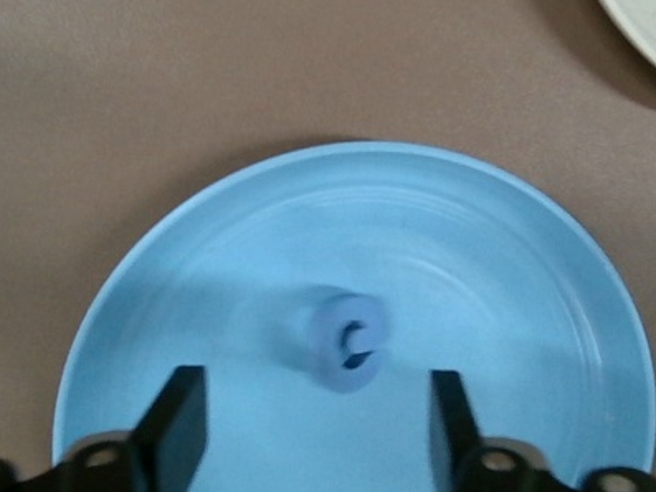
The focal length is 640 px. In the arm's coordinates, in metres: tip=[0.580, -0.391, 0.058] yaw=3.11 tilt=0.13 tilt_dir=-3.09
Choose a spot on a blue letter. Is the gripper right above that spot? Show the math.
Blue letter: at (344, 342)
Spot straight below the gripper: (305, 340)
Offset right in the picture: about 0.013 m
Offset up in the picture: about -0.001 m
Picture right, in the arm's axes = (cos(yaw), sin(yaw)) = (cos(3.11), sin(3.11)) = (-1.000, 0.032)
Picture up, in the arm's axes = (-sin(yaw), cos(yaw)) = (-0.032, -1.000)
Move = offset right * picture right + offset up * picture up = 0.013 * (-1.000, 0.032) + (-0.001) * (-0.032, -1.000) = (-0.013, 0.001) m
New position = tip + move = (0.580, -0.391) + (-0.013, 0.001) = (0.567, -0.390) m
Distance to move = sqrt((-0.013)^2 + 0.001^2) = 0.013 m
Lined up (within 0.02 m)? 0.013 < 0.02, so yes
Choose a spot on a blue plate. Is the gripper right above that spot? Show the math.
Blue plate: at (121, 317)
Spot straight below the gripper: (305, 340)
Offset right in the picture: about -0.059 m
Offset up in the picture: about 0.015 m
Picture right, in the arm's axes = (cos(yaw), sin(yaw)) = (cos(3.11), sin(3.11)) = (-1.000, 0.032)
Picture up, in the arm's axes = (-sin(yaw), cos(yaw)) = (-0.032, -1.000)
Move = offset right * picture right + offset up * picture up = -0.059 * (-1.000, 0.032) + 0.015 * (-0.032, -1.000) = (0.059, -0.017) m
New position = tip + move = (0.580, -0.391) + (0.059, -0.017) = (0.639, -0.408) m
Distance to move = sqrt(0.059^2 + (-0.017)^2) = 0.061 m
Lined up (within 0.02 m)? 0.061 >= 0.02, so no
